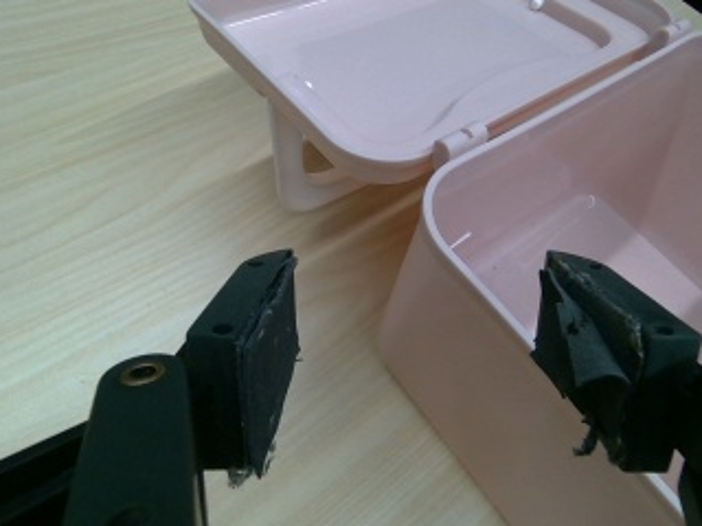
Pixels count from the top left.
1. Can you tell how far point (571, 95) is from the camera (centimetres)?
approx. 21.0 centimetres
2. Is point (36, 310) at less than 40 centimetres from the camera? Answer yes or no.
yes
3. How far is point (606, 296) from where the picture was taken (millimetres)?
approx. 79 millimetres
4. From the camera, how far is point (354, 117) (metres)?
approx. 0.205 metres
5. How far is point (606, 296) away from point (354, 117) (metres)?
approx. 0.150 metres
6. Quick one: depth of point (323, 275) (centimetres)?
approx. 27.8 centimetres
